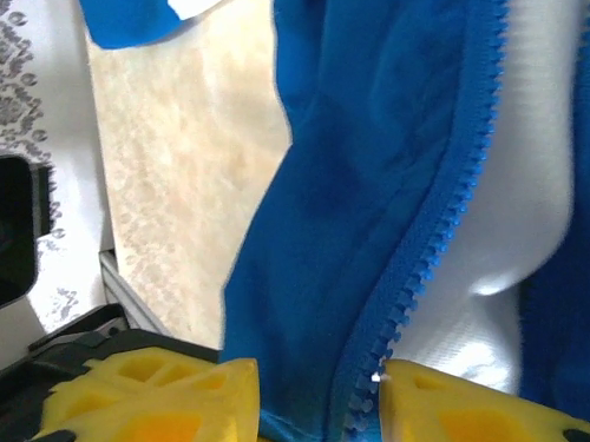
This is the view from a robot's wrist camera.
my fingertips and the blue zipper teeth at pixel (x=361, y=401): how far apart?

0.009 m

